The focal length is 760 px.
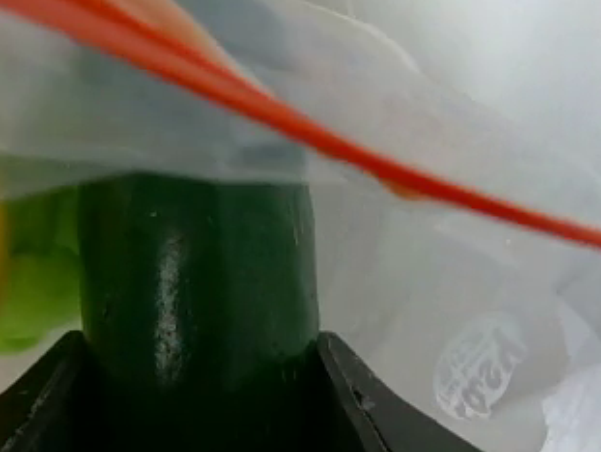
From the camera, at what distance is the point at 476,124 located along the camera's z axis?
202 millimetres

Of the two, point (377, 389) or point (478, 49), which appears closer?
point (377, 389)

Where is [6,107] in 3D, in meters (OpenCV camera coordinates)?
(-0.053, -0.021, 0.131)

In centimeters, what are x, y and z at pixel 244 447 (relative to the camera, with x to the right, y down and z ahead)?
(-0.9, 3.4, 11.7)

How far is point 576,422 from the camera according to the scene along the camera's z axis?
190mm

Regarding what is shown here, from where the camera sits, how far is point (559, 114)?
0.201m

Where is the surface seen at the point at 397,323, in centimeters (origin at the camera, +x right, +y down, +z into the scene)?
(2.4, 2.5, 19.6)

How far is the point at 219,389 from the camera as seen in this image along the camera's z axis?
11.5 cm

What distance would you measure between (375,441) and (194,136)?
0.194 ft

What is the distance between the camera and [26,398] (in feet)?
0.334

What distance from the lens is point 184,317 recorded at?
11.5 cm

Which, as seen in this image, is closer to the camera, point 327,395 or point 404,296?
point 327,395

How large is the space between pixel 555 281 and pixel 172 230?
0.376ft

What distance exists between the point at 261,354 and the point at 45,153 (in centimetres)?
5.2

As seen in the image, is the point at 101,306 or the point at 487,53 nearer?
the point at 101,306

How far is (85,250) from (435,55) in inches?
4.64

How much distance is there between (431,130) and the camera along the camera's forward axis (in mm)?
202

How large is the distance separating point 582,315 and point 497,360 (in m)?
0.023

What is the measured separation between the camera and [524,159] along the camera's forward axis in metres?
0.199

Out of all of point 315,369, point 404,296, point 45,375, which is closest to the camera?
point 45,375

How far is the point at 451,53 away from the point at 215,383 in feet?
0.411

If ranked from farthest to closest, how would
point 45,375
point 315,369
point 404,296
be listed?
point 404,296 → point 315,369 → point 45,375

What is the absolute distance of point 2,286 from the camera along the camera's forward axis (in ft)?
0.450
